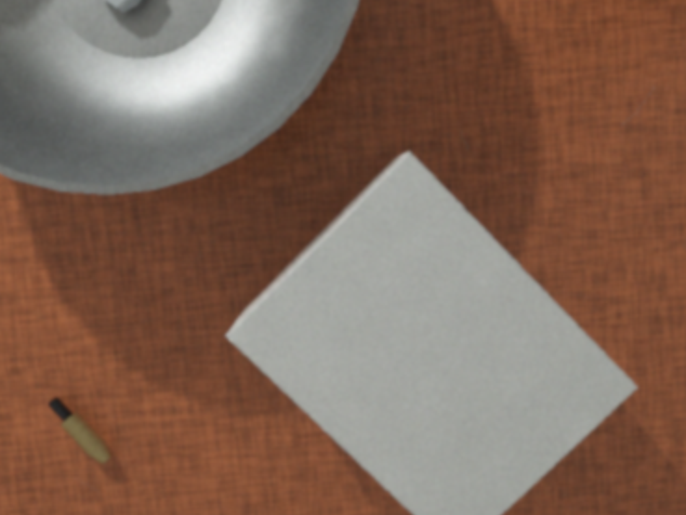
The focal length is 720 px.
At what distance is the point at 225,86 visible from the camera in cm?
30.1

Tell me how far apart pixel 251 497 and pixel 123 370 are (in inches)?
3.28

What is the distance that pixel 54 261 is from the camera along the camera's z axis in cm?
32.0

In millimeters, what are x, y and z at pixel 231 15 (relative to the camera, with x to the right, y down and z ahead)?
(-47, -101, 307)

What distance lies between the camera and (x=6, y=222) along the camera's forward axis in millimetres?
319

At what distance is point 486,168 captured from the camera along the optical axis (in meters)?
0.32

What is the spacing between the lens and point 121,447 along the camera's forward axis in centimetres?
32.8

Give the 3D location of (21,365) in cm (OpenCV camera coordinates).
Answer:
(-14.5, 4.9, 32.4)

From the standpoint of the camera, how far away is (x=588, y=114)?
0.32 meters

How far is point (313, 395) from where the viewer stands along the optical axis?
0.855 feet

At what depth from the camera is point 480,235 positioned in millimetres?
256

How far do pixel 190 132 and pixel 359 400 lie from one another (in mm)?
126
